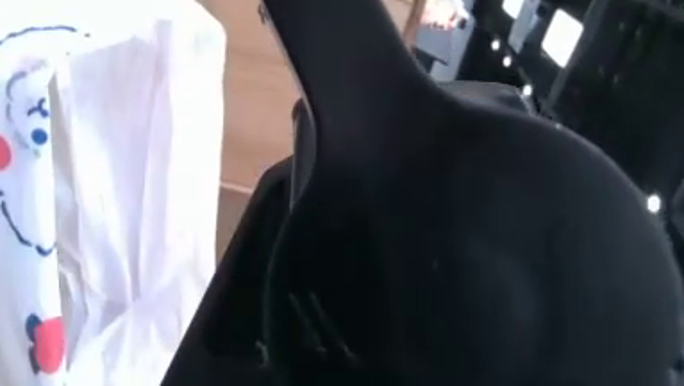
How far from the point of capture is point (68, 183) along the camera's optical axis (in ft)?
1.32

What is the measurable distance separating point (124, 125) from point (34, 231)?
0.607 feet

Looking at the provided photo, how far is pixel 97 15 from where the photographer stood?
0.809ft

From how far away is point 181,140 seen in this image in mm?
426

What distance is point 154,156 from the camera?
1.393 feet

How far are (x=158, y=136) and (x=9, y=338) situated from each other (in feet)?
0.64

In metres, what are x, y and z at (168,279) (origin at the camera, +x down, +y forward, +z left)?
(0.072, 0.484, 0.144)

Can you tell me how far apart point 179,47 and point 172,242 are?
15.9 cm

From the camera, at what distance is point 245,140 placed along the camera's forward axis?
79.7cm

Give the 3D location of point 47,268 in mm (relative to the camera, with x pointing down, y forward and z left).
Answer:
(32, 243, 124)

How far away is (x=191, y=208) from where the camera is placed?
0.46 metres

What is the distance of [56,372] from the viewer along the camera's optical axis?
0.845 ft

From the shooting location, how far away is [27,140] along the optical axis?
0.22 m

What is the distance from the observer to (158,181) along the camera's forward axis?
1.430ft

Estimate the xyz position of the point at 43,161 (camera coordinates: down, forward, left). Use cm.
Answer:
(-1.2, 22.7, 11.6)
